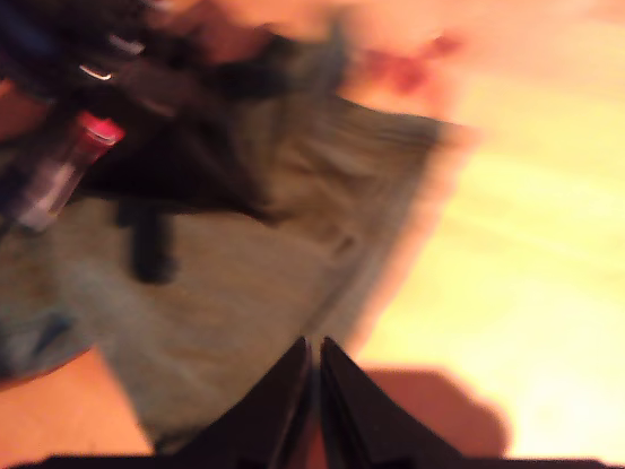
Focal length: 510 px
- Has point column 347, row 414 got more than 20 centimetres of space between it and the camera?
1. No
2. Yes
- 1.
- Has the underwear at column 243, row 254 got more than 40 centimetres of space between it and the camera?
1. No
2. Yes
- 1.
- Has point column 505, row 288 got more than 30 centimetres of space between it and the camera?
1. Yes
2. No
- 2.
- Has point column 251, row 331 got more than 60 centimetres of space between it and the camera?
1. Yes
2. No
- 2.
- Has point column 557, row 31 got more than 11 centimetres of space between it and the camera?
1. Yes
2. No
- 1.
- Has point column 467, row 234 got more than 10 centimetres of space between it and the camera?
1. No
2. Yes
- 2.
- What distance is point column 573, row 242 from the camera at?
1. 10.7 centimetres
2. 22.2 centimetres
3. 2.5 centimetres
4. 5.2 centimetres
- 2.
